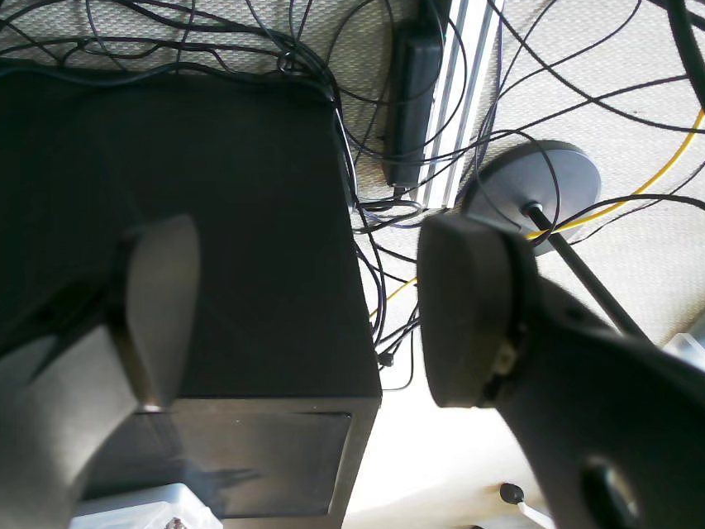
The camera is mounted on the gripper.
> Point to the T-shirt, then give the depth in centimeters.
No T-shirt in view, so I can't say.
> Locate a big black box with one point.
(54, 242)
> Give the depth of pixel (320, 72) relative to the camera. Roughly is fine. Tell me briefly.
Estimated at 60 centimetres.
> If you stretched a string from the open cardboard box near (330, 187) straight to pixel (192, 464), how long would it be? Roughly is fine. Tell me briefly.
There isn't an open cardboard box in this view.
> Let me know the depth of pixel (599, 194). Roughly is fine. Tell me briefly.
Maybe 79 centimetres.
